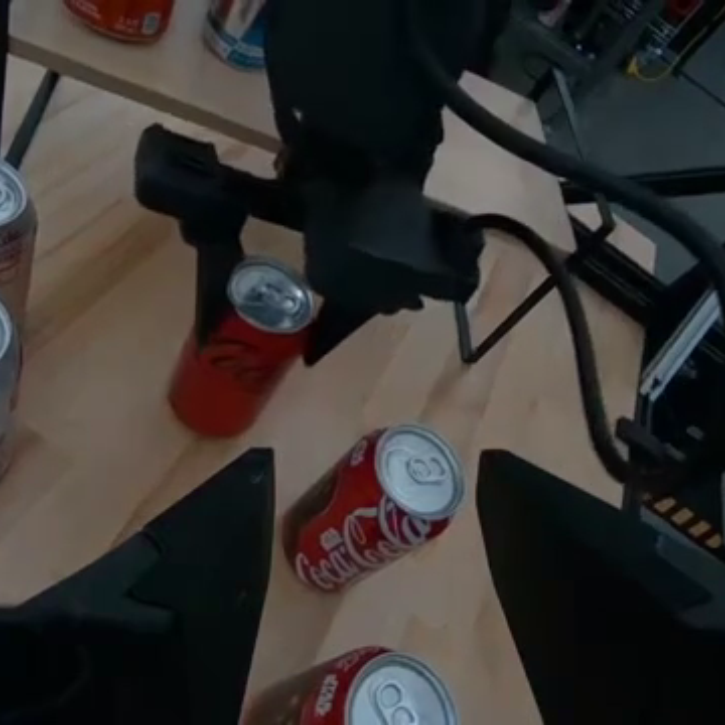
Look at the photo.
How much jaw opening does the red Coca-Cola can at <377, 510> require? A rough figure will do. 59 mm, roughly.
Can you tell how far the red Coca-Cola can at <377, 510> is from the camera? A rough figure will do. Roughly 331 mm.
